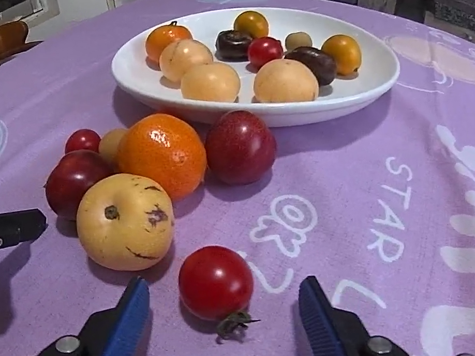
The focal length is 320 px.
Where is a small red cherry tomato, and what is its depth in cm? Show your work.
Location: (216, 283)
Endpoints: (216, 245), (216, 322)
Size in pixels = 322 - 245 = 77 px
True size ≈ 3.0 cm
Depth = focal length · true size / size in pixels = 320 · 3.0 / 77 = 12.5 cm
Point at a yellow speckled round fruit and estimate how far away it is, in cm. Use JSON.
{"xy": [124, 221], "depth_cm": 12.6}
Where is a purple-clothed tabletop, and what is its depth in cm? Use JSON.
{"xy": [461, 329], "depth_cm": 11.3}
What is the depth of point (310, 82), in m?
0.204
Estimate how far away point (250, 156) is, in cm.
16.2
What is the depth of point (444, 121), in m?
0.228
